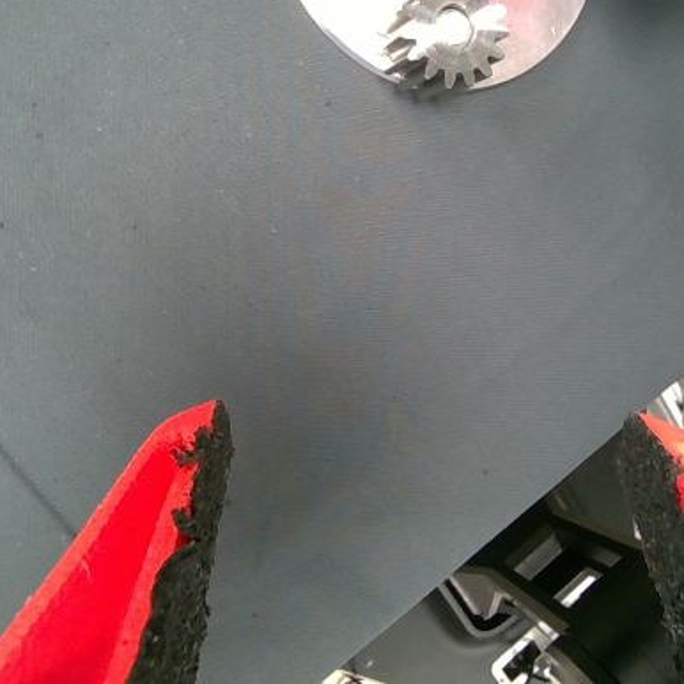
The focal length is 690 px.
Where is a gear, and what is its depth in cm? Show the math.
Location: (447, 29)
Edge pixels: (390, 27), (505, 27)
Span in pixels = 505 - 390 = 115 px
Actual span: about 4.2 cm
Depth = focal length * actual span / span in pixels = 690 * 4.2 / 115 = 25.2 cm
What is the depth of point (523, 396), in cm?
29.7
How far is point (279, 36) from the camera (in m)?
0.253
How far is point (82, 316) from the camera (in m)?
0.237
